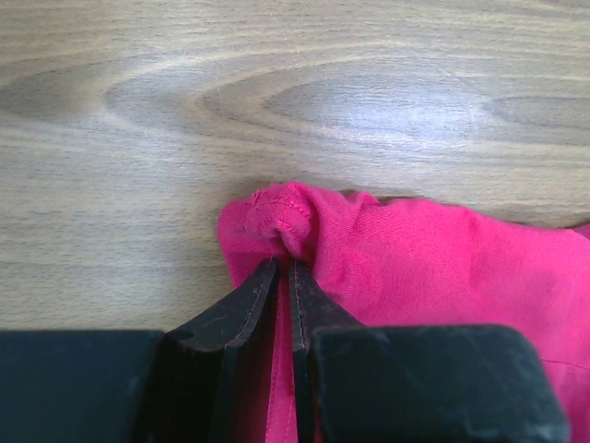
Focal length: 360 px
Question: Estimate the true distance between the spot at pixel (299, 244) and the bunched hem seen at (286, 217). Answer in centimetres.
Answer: Straight line: 1.2 cm.

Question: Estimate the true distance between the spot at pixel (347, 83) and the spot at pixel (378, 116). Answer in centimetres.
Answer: Straight line: 1.9 cm.

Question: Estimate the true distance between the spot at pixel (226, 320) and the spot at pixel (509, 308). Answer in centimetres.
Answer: Straight line: 15.0 cm.

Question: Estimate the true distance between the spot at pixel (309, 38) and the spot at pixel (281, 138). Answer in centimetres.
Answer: Straight line: 3.9 cm.

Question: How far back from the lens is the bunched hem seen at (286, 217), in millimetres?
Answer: Maybe 135 mm.

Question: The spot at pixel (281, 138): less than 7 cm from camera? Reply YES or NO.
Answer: NO

